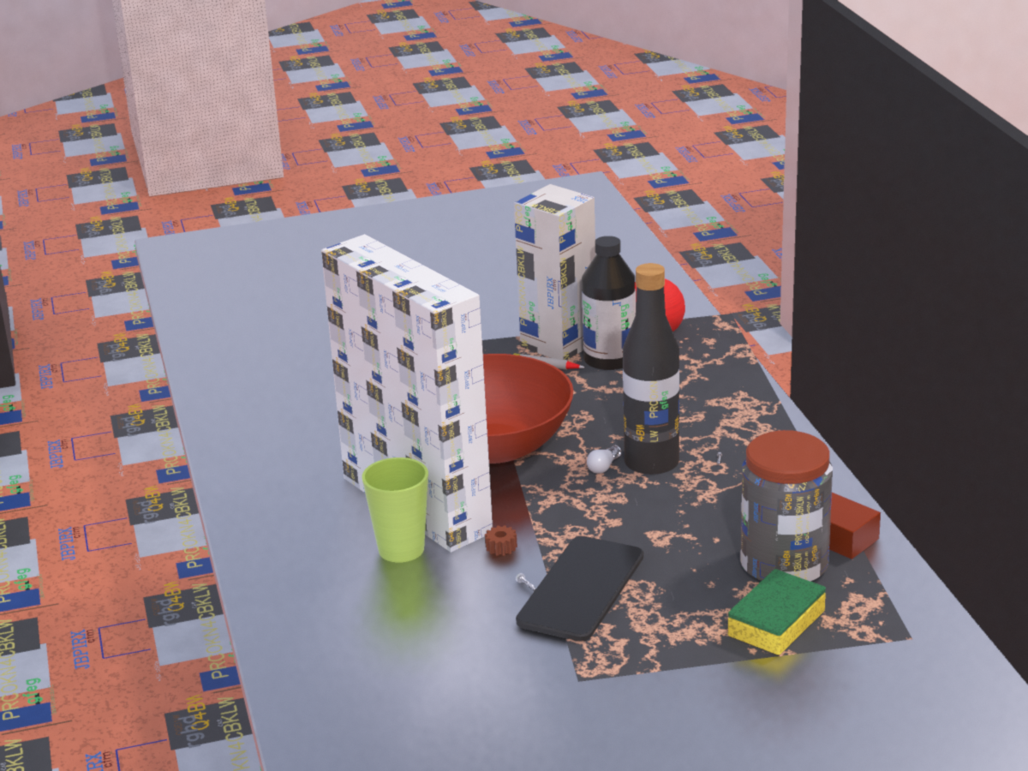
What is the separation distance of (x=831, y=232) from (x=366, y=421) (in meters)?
1.060

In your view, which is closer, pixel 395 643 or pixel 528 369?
pixel 395 643

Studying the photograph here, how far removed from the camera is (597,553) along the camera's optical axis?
76.50 inches

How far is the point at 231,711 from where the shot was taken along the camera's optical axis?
9.868 ft

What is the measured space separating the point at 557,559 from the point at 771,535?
0.724 ft

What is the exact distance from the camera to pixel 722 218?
455.1 centimetres

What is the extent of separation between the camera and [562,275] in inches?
89.11

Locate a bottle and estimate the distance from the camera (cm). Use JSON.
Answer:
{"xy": [651, 379], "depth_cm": 203.0}

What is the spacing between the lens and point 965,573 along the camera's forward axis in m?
2.582

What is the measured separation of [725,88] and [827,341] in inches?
98.51

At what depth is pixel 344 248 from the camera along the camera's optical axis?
6.471ft

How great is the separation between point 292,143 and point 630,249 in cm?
264.4

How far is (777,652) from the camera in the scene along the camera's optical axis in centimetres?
179.5

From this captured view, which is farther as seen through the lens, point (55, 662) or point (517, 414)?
point (55, 662)

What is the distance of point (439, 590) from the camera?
191.3 cm

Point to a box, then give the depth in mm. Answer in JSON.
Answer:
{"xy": [410, 379], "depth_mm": 1916}

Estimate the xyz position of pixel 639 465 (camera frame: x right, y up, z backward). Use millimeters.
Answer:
(136, -87, -2086)

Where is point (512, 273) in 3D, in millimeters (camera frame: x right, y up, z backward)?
(-2, 147, -2539)
